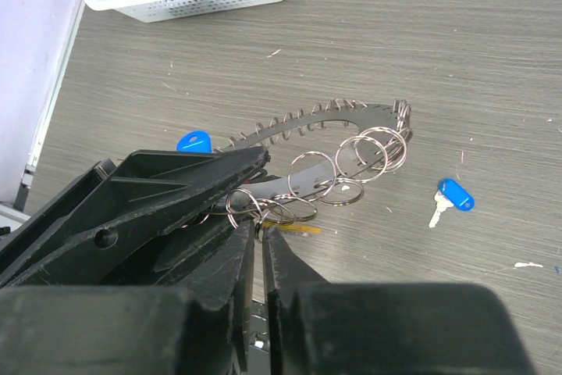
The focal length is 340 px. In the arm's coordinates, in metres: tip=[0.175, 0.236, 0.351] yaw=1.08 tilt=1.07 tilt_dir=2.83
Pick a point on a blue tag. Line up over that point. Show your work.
Blue tag: pixel (451, 189)
Spot straight below the gripper: (340, 243)
Error right in the image ~ 0.143 m
Error up in the image ~ 0.066 m
Image right, in the arm's axes = (cos(yaw), sin(yaw)) = (cos(1.08), sin(1.08)) = (0.471, 0.882)
Image up, in the arm's axes = (-sin(yaw), cos(yaw)) = (-0.882, 0.471)
Move = error right * image right + error up * image up = 0.143 * (0.471, 0.882) + 0.066 * (-0.882, 0.471) = (0.009, 0.157) m
New position = tip + move = (0.175, 0.236) + (0.009, 0.157) = (0.184, 0.393) m
Length of the move = sqrt(0.009**2 + 0.157**2) = 0.157 m
Lined up already (within 0.02 m)? 0.157 >= 0.02, so no
